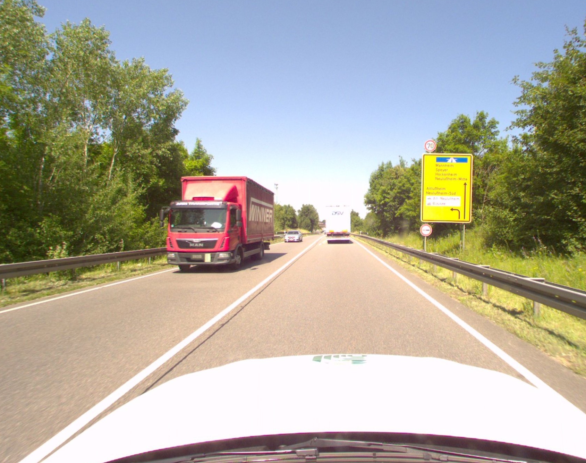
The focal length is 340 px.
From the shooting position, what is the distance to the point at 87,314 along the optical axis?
6.54 m

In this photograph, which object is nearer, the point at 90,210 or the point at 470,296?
the point at 470,296

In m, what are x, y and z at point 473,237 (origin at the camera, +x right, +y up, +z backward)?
(9.92, -0.36, -17.38)

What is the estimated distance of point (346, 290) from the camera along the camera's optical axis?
8.23m

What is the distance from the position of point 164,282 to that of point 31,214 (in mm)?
6483

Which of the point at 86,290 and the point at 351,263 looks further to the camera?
the point at 351,263

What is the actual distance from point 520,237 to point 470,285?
6.07 metres

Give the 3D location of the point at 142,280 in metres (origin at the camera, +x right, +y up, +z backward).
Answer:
(-4.40, -1.46, -10.74)

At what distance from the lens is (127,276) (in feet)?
38.2

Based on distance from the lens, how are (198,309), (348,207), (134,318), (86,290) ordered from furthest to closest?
1. (348,207)
2. (86,290)
3. (198,309)
4. (134,318)

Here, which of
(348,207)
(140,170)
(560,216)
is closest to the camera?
(560,216)

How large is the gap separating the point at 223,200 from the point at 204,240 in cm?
245

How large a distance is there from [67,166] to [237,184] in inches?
272

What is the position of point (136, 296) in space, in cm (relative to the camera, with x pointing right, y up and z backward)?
(-347, -146, -816)

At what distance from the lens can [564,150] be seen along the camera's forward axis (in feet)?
33.6

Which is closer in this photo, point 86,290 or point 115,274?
point 86,290

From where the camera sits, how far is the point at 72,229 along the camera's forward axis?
14850mm

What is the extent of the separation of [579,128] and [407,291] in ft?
23.3

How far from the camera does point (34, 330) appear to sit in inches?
223

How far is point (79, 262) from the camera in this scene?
10381mm

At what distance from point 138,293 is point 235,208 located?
5.40 m

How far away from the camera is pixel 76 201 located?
1484 centimetres

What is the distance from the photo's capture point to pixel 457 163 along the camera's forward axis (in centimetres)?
1591
